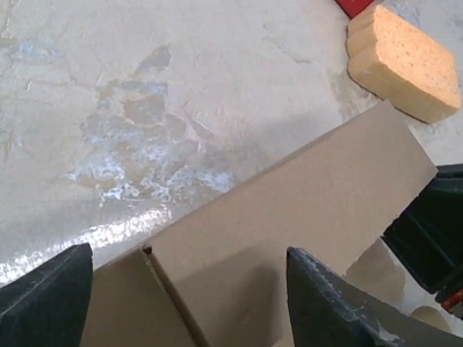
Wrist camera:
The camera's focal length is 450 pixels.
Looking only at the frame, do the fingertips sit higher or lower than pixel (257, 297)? The fingertips are higher in the frame.
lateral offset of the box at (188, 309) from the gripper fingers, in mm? 1 millimeter to the right.
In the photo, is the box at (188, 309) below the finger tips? Yes.
